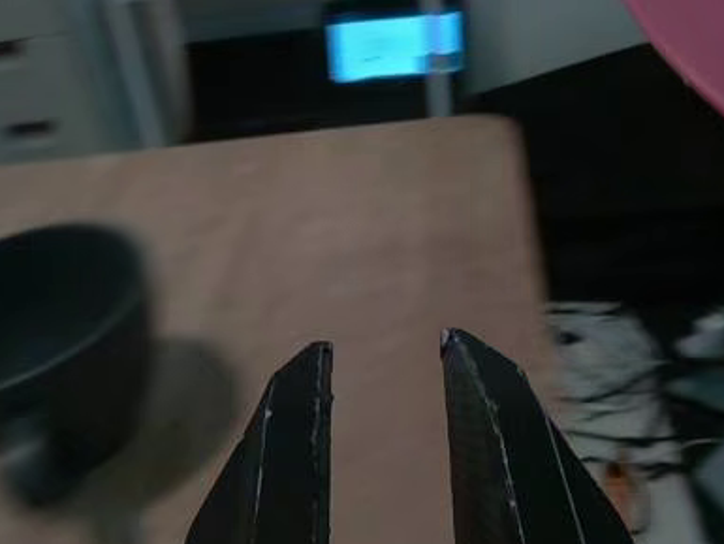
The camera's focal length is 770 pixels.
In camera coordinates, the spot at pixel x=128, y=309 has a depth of 278 millimetres.
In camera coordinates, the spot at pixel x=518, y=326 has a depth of 348 millimetres.
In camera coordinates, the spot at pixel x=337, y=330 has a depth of 368 millimetres.
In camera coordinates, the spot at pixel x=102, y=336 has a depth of 264 millimetres.
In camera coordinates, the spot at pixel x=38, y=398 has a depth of 256 millimetres.
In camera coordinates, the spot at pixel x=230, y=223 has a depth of 471 millimetres.
